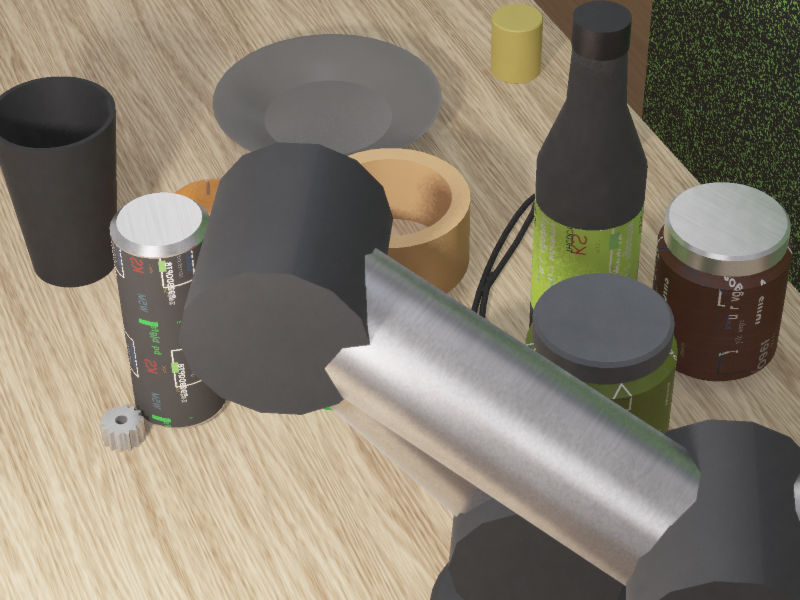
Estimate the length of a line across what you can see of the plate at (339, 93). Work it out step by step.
Physical size ~ 15.5 cm
Edges: (215, 89), (441, 98)
Size in pixels = sqrt((441 - 215)**2 + (98 - 89)**2) = 226 px
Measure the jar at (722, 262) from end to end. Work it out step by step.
Physical size ~ 11.4 cm
Edges: (709, 380), (731, 183)
Size in pixels = sqrt((731 - 709)**2 + (380 - 183)**2) = 198 px
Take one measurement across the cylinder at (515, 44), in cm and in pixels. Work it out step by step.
Physical size ~ 3.5 cm
Edges: (491, 44), (541, 44)
Size in pixels = 541 - 491 = 50 px
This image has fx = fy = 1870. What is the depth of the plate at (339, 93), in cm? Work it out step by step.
Distance = focal length * physical size / size in pixels = 1870 * 15.5 / 226 = 128.3 cm
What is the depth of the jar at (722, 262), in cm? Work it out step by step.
Distance = focal length * physical size / size in pixels = 1870 * 11.4 / 198 = 107.7 cm
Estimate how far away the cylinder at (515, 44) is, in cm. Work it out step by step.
Distance = focal length * physical size / size in pixels = 1870 * 3.5 / 50 = 130.9 cm
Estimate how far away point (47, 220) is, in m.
1.108
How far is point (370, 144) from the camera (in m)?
1.250
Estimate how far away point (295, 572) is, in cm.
97.7
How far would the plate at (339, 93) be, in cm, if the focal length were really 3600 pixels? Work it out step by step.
Distance = focal length * physical size / size in pixels = 3600 * 15.5 / 226 = 246.9 cm
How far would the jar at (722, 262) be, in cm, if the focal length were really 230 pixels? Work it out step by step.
Distance = focal length * physical size / size in pixels = 230 * 11.4 / 198 = 13.2 cm
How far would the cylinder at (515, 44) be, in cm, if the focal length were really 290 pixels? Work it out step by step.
Distance = focal length * physical size / size in pixels = 290 * 3.5 / 50 = 20.3 cm
